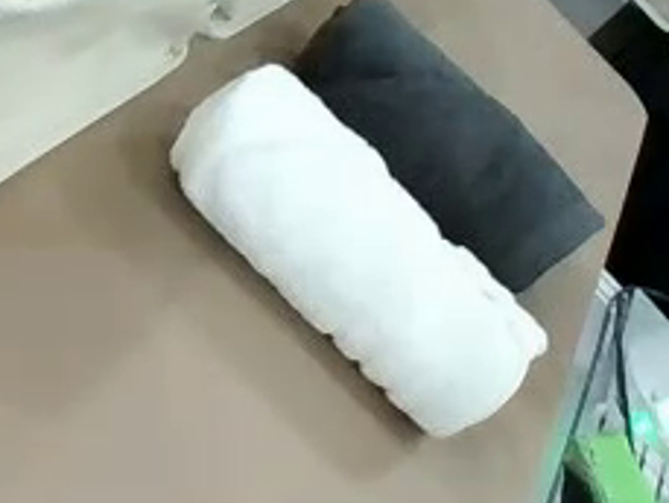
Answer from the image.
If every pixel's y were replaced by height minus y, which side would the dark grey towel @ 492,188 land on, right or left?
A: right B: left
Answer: A
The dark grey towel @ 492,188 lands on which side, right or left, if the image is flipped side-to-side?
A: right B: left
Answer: B
